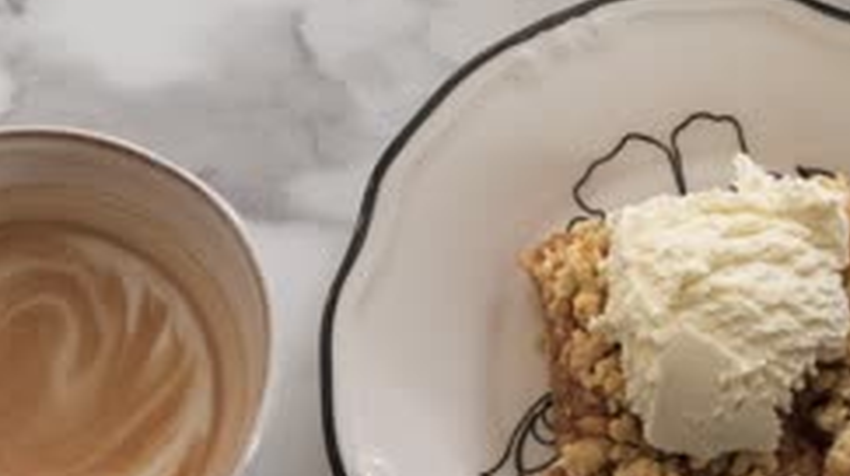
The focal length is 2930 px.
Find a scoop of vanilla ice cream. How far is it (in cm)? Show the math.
Pixel: (725, 306)
Endpoints: (662, 449), (792, 176)
Apparent span = √((792 - 662)² + (449 - 176)²) = 302 px
Real span ≈ 7.5 cm
Depth = focal length · real span / apparent span = 2930 · 7.5 / 302 = 72.8 cm
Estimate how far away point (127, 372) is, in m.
0.73
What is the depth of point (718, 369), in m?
0.72
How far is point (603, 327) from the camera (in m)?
0.74
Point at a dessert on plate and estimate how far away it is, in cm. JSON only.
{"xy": [736, 365], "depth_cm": 72.5}
